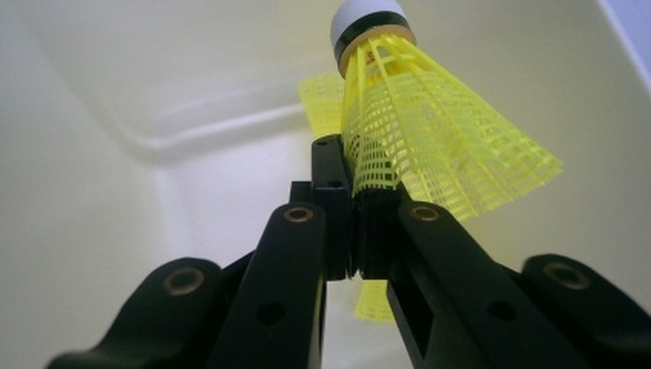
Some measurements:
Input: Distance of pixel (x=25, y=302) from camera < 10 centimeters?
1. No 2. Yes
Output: 1
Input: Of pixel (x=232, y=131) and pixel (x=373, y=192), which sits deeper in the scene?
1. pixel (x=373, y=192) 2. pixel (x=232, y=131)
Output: 2
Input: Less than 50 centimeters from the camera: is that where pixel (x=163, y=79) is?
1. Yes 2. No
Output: 1
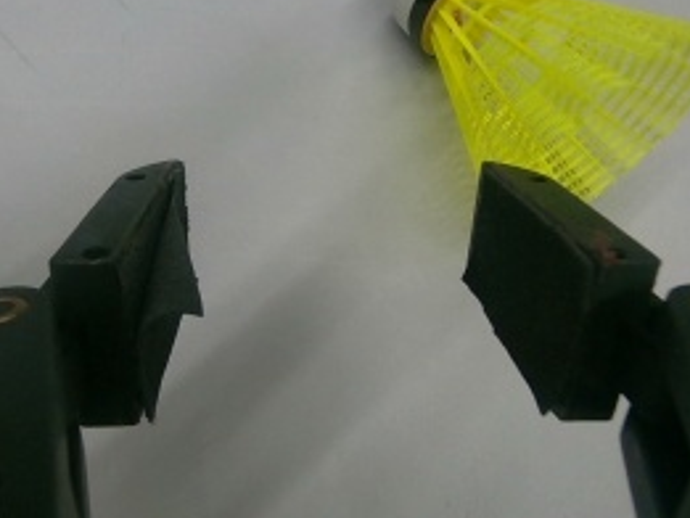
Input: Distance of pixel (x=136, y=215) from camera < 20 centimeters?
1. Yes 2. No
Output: 1
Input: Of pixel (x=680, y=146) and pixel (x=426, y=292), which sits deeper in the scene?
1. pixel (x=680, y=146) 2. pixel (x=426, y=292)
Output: 1
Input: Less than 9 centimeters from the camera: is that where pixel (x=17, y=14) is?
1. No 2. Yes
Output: 1
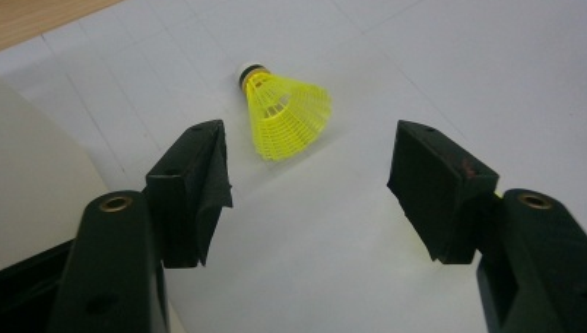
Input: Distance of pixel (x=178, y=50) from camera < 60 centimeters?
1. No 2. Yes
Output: 2
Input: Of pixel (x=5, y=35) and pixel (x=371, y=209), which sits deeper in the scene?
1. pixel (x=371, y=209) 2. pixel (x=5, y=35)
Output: 2
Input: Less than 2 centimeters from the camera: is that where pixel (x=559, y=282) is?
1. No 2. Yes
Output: 1
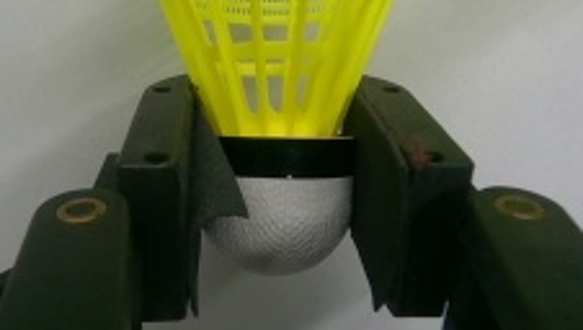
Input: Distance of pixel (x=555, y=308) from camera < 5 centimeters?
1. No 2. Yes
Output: 1
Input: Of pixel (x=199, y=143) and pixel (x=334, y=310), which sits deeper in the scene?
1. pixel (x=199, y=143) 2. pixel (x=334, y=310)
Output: 2
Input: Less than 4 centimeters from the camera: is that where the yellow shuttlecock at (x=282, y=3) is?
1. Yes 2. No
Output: 2
